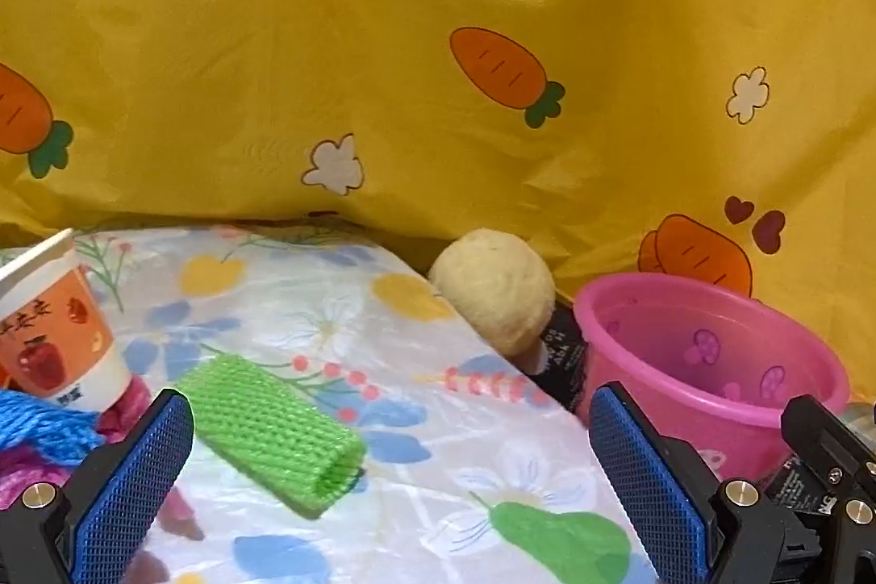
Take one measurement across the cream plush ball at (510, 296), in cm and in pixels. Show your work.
Real size: about 13.4 cm
Edges: (456, 240), (543, 330)
Size in the image = sqrt((543 - 456)^2 + (330 - 240)^2) = 125 px
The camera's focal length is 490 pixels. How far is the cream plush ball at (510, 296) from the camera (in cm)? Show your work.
Distance from the camera = focal length * real size / size in the image = 490 * 13.4 / 125 = 52.5 cm
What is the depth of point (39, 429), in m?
0.14
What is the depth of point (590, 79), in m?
0.57
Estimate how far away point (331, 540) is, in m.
0.21
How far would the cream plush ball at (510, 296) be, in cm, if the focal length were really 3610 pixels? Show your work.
Distance from the camera = focal length * real size / size in the image = 3610 * 13.4 / 125 = 387.0 cm
